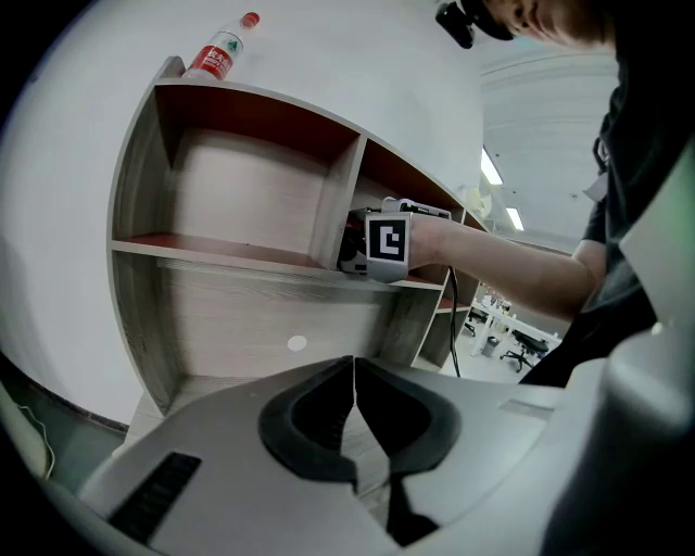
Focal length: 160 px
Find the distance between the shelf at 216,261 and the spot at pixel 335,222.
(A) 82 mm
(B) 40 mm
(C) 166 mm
(C)

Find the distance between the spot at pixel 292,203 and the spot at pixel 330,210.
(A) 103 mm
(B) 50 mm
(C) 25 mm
(A)

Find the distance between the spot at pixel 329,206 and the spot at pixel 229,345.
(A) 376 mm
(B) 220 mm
(A)

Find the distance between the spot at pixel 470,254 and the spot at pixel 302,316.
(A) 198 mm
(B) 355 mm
(B)

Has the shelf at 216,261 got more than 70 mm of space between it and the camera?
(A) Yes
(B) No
(A)

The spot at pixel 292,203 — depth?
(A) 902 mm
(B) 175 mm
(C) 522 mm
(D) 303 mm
(D)

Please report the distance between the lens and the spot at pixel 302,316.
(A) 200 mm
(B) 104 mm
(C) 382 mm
(C)

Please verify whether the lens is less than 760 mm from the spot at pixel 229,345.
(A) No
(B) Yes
(B)

